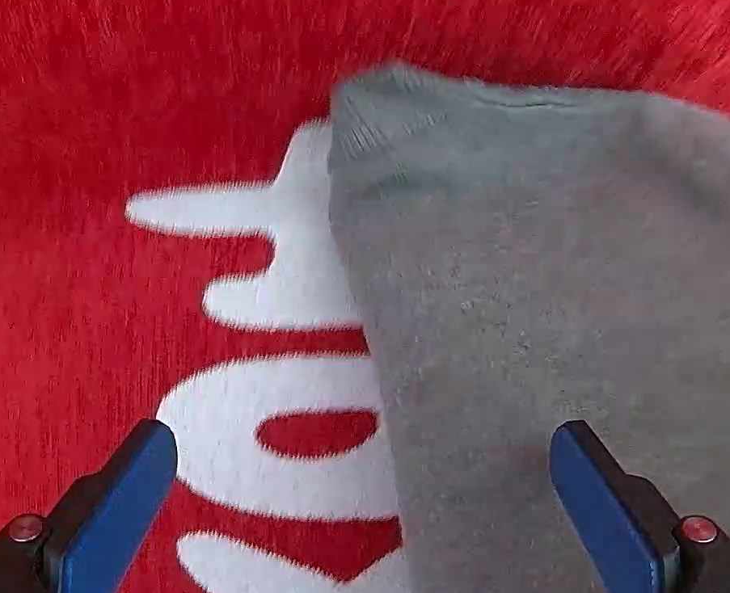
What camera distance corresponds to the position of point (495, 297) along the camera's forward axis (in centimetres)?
17.0

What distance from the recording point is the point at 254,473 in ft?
0.53

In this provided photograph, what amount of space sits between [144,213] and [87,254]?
31 millimetres

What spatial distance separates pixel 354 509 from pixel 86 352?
0.12 m

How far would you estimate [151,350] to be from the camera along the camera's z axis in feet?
0.59

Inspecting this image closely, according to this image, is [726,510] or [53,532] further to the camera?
[726,510]

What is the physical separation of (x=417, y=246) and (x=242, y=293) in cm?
6.9

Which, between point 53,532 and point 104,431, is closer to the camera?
point 53,532

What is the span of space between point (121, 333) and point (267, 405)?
6.7 cm

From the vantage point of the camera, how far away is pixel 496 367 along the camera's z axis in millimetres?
158

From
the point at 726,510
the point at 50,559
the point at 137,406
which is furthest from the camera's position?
the point at 137,406

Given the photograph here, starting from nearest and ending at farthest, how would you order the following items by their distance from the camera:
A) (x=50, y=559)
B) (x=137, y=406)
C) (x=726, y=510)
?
1. (x=50, y=559)
2. (x=726, y=510)
3. (x=137, y=406)

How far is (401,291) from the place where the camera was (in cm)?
17.6

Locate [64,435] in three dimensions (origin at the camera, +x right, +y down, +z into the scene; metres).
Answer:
(-0.119, 0.057, 0.167)

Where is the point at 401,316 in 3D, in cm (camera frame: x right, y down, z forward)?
(1.3, 0.7, 17.2)

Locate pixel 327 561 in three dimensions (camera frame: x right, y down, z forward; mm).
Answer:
(-12, 90, 151)

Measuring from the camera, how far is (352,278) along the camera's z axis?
7.28 inches

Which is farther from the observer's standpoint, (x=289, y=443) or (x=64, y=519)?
(x=289, y=443)

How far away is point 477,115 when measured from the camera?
18.3 cm

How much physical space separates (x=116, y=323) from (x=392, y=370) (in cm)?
11.1

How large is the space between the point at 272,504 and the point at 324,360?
5.5cm

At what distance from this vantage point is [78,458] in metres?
0.16

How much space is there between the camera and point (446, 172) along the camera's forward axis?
7.47 inches
